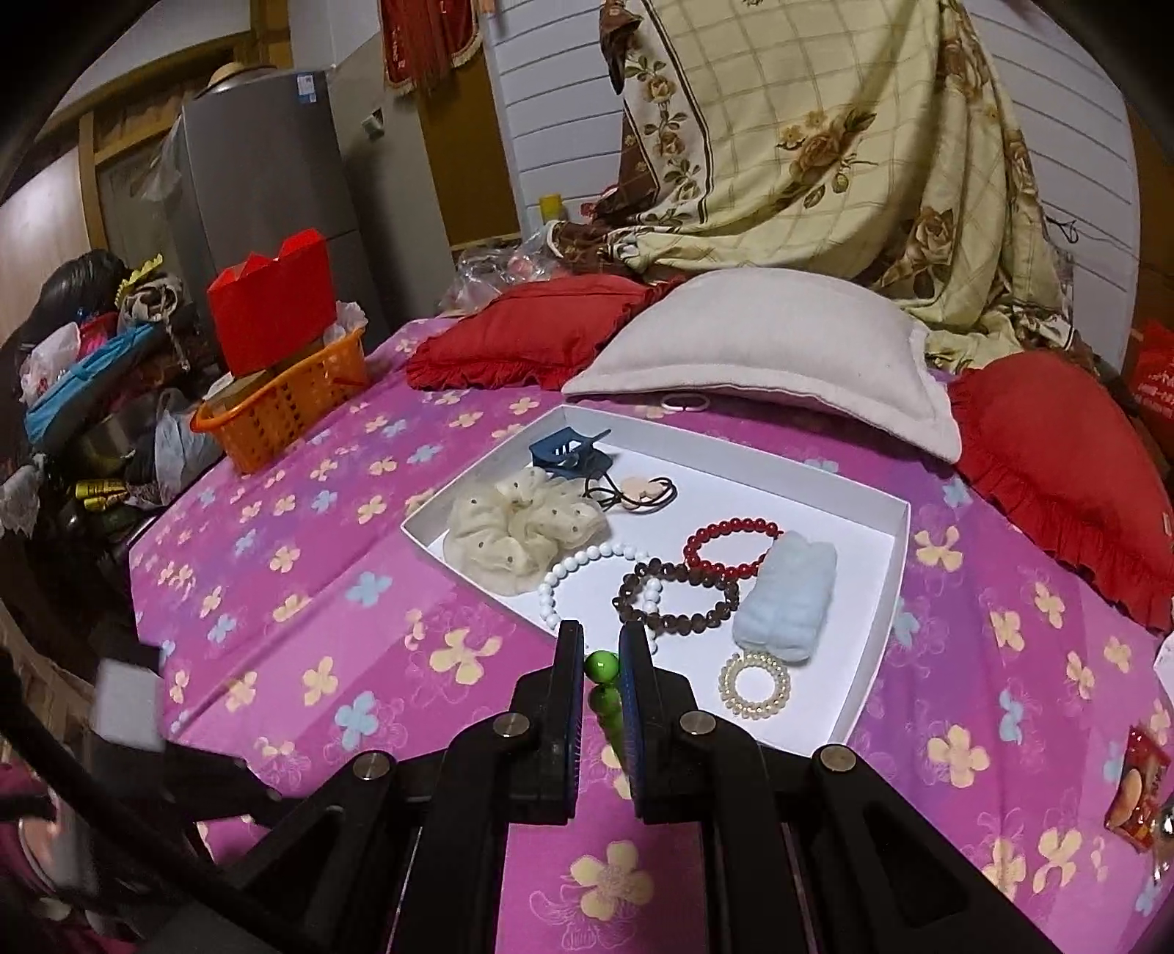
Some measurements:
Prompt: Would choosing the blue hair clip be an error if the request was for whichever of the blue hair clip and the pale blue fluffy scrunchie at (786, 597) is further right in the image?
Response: Yes

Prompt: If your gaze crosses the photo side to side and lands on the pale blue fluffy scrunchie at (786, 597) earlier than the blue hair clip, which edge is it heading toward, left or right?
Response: Left

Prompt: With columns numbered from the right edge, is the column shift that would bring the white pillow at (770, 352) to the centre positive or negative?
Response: Positive

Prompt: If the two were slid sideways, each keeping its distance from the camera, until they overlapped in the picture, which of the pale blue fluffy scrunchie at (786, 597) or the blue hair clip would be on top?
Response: The pale blue fluffy scrunchie

